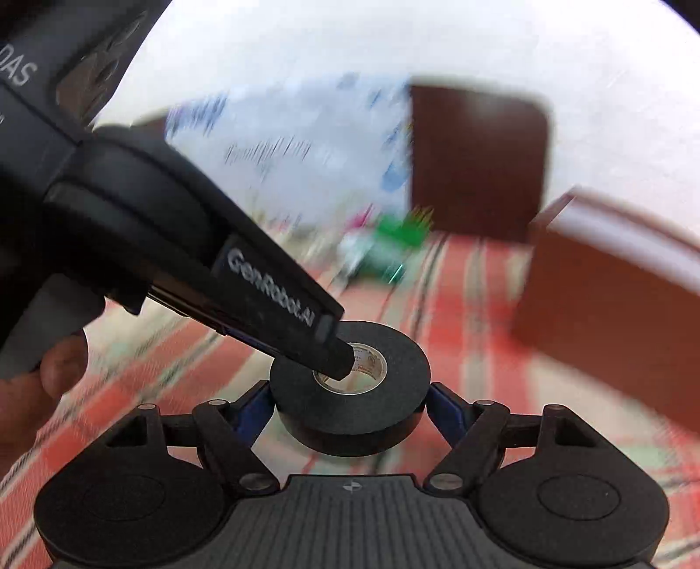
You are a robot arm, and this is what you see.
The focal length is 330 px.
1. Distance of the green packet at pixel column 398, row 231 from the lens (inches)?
It's 15.0 inches away.
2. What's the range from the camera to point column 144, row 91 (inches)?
Around 18.9 inches.
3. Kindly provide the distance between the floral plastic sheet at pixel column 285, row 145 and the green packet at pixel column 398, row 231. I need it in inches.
Looks like 9.4 inches.
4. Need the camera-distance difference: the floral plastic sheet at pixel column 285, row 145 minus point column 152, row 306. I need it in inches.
Around 6.9 inches, I think.
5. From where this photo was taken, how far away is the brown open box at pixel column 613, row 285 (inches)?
Roughly 6.1 inches from the viewpoint.
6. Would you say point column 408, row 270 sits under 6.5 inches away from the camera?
No
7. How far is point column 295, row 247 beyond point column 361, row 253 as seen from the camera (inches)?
Just about 2.0 inches.
